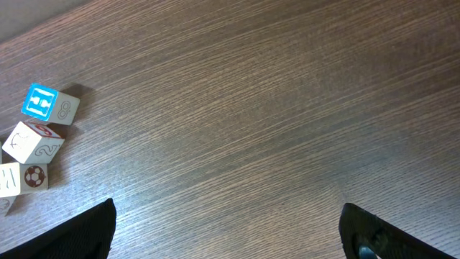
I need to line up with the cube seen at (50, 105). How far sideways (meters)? Left by 0.166 m
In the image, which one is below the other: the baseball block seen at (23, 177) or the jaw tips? The jaw tips
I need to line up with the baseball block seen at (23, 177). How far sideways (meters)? Left by 0.189 m
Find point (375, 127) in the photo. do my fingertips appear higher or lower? Lower
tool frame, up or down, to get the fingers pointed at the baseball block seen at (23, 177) Down
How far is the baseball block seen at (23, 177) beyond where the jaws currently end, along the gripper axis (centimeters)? About 10.1 cm
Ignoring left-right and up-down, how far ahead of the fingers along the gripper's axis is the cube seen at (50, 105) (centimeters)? About 13.2 cm
